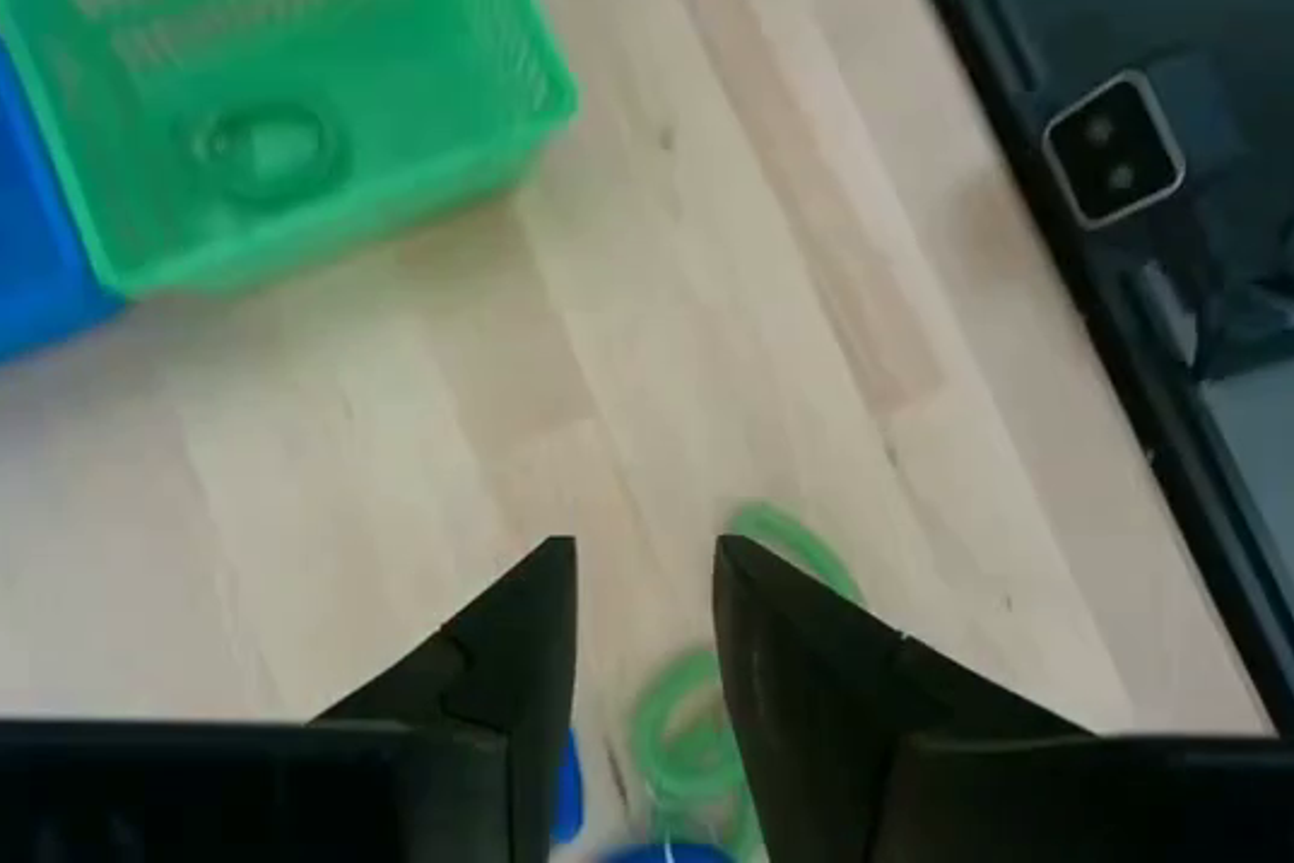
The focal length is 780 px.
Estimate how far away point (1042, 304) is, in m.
0.304
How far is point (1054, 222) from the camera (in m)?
0.304
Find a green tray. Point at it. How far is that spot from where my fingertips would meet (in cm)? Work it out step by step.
Where the fingertips would meet: at (648, 573), depth ≈ 11.0 cm
Green tray: at (271, 124), depth ≈ 28.3 cm
Forward = object depth - fingertip depth = 28.3 - 11.0 = 17.3 cm
Right of the fingertips ≈ -12.1 cm
Down from the fingertips ≈ -13.3 cm
Distance = sqrt(forward^2 + right^2 + down^2) = sqrt(17.3^2 + (-12.1)^2 + (-13.3)^2) = 25.0 cm
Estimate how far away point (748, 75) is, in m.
0.303
